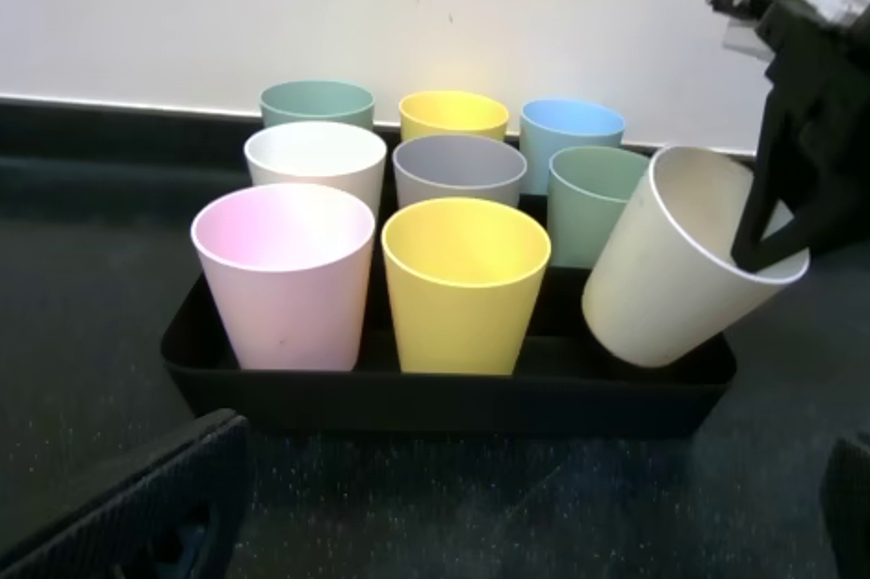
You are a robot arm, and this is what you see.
If the white plastic cup at x=668, y=283 is tapped gently on its right side as the camera sees it, so it shifts a bit, are the grey cup at x=459, y=169 and the white plastic cup at x=668, y=283 closer together or further apart afterwards?
Answer: closer together
Numbering the items starting from the image's right edge, which gets number 1, the white plastic cup at x=668, y=283 or the grey cup at x=459, y=169?
Answer: the white plastic cup
If the arm drove the camera straight at either of the pink plastic cup at x=288, y=273 or the grey cup at x=459, y=169 at the same speed, which would leave more time to stop before impact?
Answer: the grey cup
Is the claim 'the white plastic cup at x=668, y=283 is nearer the camera than the grey cup at x=459, y=169' true?
Answer: yes
